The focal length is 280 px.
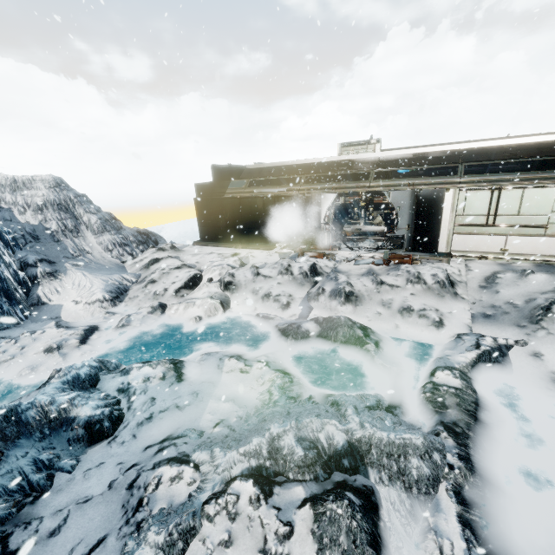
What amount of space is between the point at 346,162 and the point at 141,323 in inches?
511

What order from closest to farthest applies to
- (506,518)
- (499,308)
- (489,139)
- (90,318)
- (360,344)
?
(506,518), (360,344), (499,308), (90,318), (489,139)

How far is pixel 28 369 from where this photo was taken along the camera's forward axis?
7.80 m

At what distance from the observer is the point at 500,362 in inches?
269

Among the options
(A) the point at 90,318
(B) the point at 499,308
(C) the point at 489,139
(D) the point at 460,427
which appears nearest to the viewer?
(D) the point at 460,427

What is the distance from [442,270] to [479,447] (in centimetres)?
644

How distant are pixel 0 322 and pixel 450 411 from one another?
14.2 metres

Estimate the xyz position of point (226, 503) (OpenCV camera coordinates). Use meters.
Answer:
(-0.72, 3.19, 3.92)

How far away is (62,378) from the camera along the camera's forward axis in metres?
6.36

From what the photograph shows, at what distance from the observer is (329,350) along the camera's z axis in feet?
26.4

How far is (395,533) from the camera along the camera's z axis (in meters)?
3.85

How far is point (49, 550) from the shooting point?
12.4 ft

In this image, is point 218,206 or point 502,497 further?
point 218,206

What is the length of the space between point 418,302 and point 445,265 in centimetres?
311

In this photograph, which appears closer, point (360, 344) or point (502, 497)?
point (502, 497)

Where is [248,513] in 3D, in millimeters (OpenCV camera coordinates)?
(-399, 3245, 3811)

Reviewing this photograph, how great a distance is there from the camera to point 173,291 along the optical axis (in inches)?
460

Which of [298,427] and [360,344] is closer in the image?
[298,427]

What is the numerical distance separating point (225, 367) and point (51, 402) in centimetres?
361

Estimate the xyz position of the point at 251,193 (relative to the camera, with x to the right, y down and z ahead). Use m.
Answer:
(-1.53, -4.85, 16.09)

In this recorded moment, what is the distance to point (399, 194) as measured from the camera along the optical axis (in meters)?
11.8

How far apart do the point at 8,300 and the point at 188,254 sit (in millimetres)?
7711

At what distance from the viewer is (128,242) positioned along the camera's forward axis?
16.7 metres
